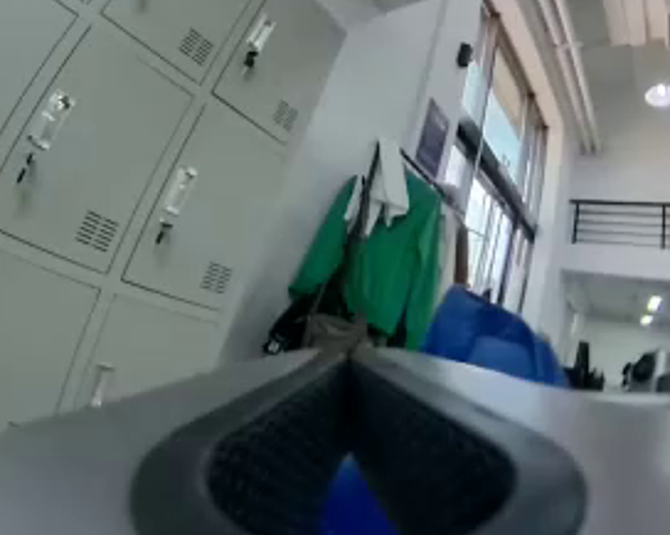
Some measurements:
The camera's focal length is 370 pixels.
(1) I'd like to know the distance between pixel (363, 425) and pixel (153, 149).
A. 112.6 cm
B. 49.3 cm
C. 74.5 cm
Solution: C
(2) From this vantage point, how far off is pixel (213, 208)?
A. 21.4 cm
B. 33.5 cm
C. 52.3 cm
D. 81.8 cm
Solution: D
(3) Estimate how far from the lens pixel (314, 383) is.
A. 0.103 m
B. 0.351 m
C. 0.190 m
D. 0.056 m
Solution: A
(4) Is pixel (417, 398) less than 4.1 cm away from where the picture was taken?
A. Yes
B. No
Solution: B
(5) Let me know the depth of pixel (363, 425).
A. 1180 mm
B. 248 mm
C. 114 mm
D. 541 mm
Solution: C
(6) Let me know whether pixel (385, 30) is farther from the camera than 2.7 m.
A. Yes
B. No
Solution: B
